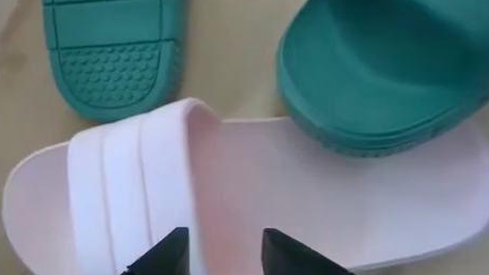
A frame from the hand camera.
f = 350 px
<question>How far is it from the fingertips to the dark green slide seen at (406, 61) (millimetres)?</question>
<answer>132 millimetres</answer>
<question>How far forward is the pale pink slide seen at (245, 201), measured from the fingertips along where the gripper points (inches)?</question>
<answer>3.0 inches</answer>
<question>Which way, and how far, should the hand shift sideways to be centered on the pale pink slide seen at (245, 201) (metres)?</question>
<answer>right 0.017 metres</answer>
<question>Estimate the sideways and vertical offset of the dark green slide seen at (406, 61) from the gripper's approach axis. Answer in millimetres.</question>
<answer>right 91 millimetres, then up 53 millimetres</answer>
